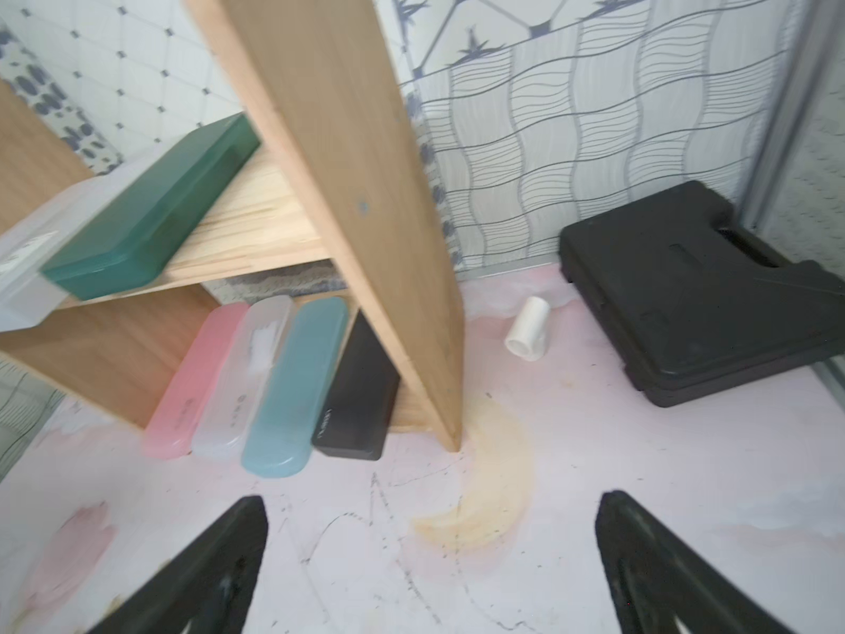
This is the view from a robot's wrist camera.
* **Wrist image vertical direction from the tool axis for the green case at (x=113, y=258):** up
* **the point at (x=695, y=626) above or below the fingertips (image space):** below
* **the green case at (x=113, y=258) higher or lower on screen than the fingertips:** higher
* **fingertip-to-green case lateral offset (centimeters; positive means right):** -19
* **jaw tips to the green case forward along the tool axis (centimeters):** 14
